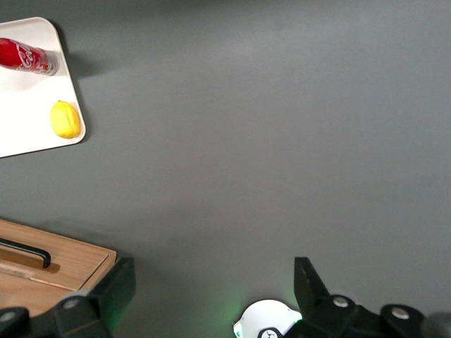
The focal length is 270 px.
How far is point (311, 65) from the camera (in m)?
0.613
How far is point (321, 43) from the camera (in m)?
0.602
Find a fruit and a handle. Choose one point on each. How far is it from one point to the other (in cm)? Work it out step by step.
Fruit: at (65, 120), depth ≈ 58.4 cm
Handle: at (43, 253), depth ≈ 55.8 cm
Offset in the image plane ≈ 28.4 cm
Depth offset = 58.4 - 55.8 = 2.6 cm
Distance = √(offset in the image plane² + depth offset²) = √(28.4² + 2.6²) = 28.5 cm
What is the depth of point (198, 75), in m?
0.609
